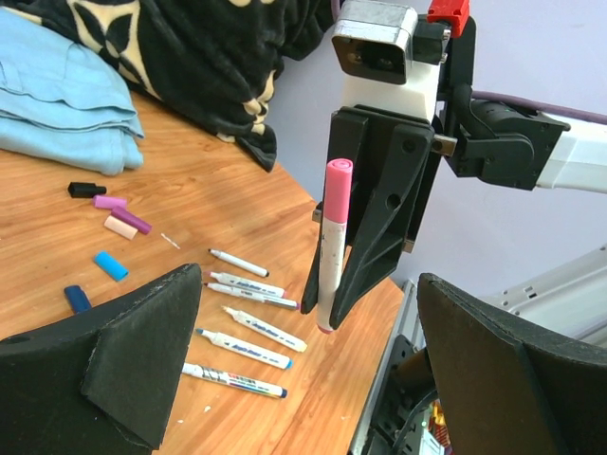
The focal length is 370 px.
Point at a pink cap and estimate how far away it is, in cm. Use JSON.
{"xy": [338, 180], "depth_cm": 17.2}
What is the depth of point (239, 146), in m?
0.69
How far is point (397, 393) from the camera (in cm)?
48.1
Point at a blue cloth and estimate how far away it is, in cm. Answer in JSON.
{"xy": [68, 113], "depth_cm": 40.1}
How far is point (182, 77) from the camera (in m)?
0.54
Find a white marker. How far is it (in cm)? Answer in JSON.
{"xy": [243, 318], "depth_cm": 39.9}
